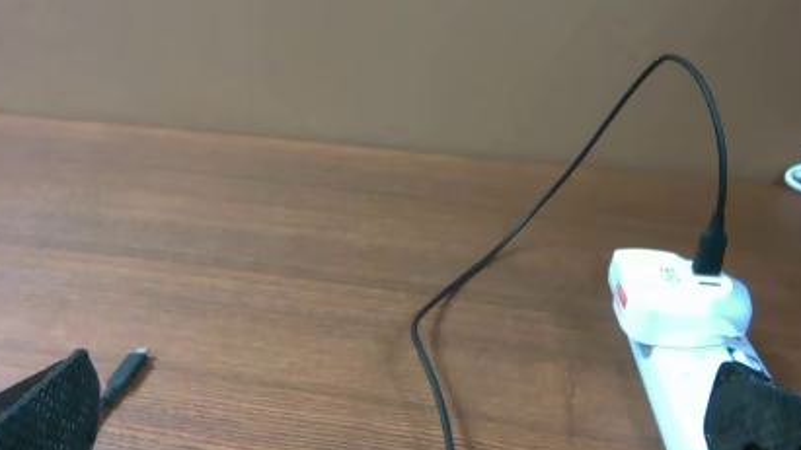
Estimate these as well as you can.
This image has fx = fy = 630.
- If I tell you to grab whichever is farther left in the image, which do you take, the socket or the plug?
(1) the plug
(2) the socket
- (1)
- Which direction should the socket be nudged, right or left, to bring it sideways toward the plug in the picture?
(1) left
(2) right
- (1)
